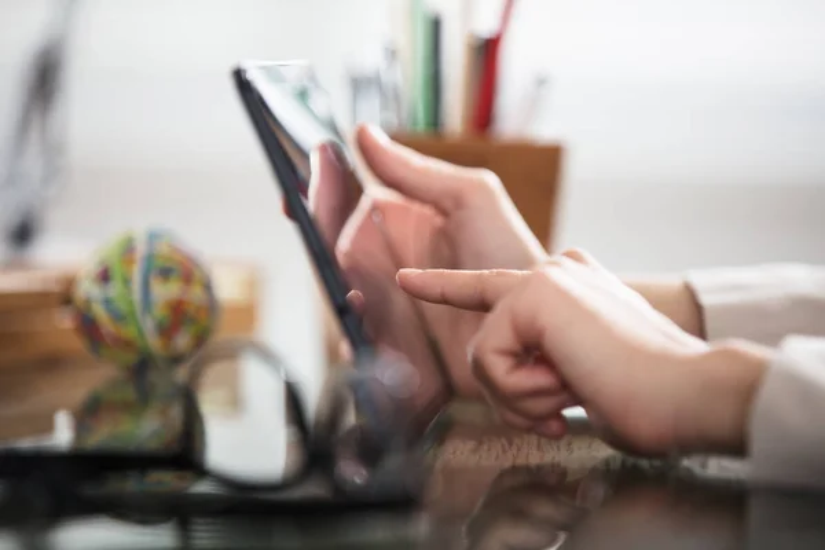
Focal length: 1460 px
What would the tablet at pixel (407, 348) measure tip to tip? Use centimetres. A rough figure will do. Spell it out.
Twenty-two centimetres
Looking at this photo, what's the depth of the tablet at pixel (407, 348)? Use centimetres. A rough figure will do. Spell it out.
Eighty-two centimetres
